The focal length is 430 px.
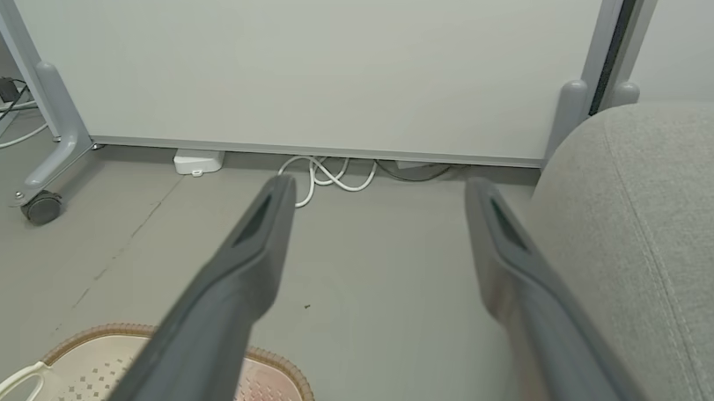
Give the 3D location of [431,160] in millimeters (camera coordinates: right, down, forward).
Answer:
(142, -78, 814)

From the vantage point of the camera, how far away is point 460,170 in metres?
0.885

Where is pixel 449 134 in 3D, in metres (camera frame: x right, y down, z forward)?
(0.166, -0.122, 0.766)

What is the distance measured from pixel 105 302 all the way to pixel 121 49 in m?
0.432

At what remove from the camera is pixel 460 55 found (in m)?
0.664

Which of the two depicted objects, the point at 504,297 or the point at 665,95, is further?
the point at 665,95

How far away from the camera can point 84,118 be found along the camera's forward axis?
0.893 meters

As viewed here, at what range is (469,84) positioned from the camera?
0.696m

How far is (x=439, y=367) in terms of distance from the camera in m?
0.585

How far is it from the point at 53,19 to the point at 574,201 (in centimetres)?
87.7

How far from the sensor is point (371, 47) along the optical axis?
68.1 centimetres

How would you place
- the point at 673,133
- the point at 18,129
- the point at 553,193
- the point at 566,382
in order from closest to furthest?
1. the point at 566,382
2. the point at 673,133
3. the point at 553,193
4. the point at 18,129

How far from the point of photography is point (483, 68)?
2.199 ft

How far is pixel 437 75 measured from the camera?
2.274 feet

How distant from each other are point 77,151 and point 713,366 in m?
1.040

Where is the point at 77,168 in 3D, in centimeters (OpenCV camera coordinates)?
(-61.5, -7.2, 97.0)

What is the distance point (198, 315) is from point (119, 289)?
2.441 feet

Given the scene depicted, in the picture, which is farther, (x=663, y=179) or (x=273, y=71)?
(x=273, y=71)

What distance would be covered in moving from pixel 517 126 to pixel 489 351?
37.7 cm

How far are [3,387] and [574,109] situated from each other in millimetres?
806

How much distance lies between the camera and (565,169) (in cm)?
41.5

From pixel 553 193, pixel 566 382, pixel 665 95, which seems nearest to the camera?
pixel 566 382
